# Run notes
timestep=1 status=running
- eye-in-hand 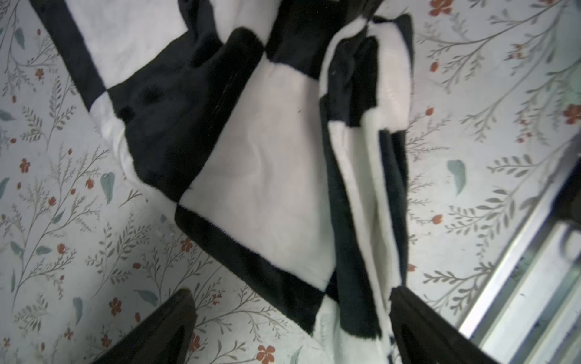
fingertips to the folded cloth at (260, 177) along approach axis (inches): 4.4
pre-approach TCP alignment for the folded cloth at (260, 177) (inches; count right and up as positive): (-1.1, 0.2)
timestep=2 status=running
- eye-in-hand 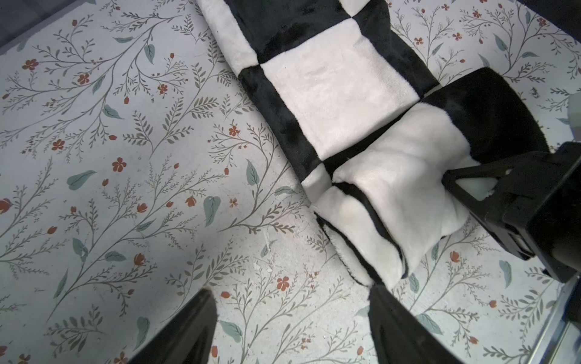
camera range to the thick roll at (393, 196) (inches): 7.1
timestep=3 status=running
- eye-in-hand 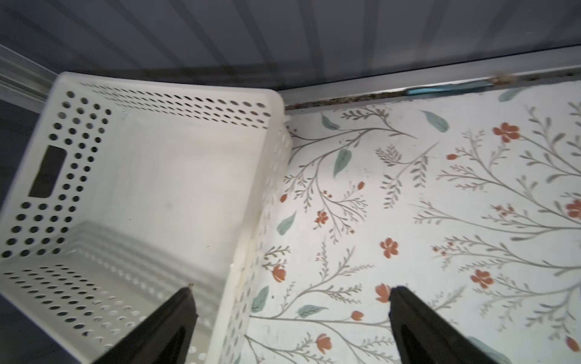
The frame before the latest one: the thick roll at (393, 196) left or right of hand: right
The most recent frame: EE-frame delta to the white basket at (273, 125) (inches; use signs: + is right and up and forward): (-0.5, 2.0, 4.2)
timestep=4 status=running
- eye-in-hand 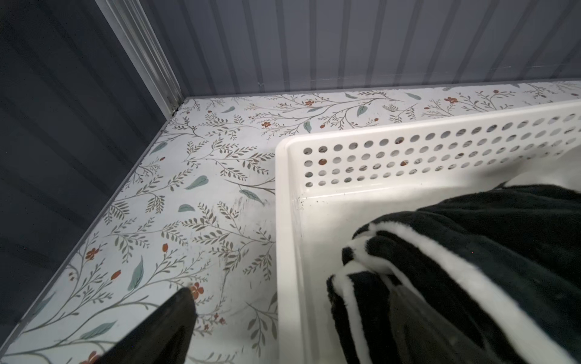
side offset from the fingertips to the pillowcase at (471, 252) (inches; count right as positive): 3.5
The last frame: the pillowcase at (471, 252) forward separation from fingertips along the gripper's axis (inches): 0.4
